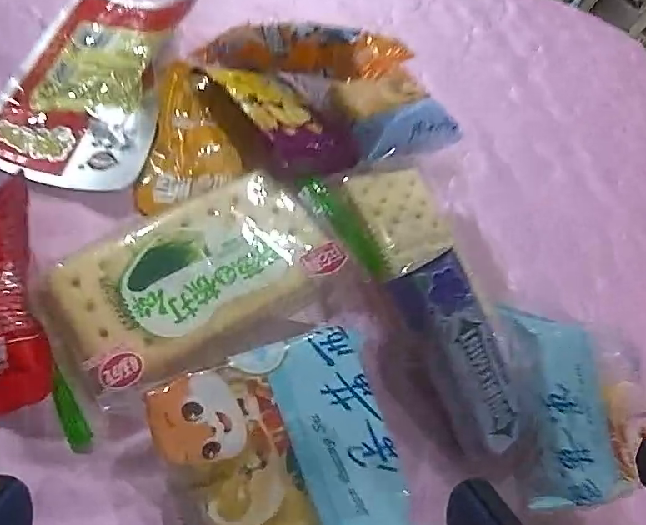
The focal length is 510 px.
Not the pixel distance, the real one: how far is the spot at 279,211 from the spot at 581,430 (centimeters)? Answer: 14.3
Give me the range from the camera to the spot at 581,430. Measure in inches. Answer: 6.5
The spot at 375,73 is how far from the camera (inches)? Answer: 8.2
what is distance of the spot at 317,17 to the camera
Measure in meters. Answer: 0.306
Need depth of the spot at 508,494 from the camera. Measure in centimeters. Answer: 18.4
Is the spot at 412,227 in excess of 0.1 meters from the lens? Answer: Yes
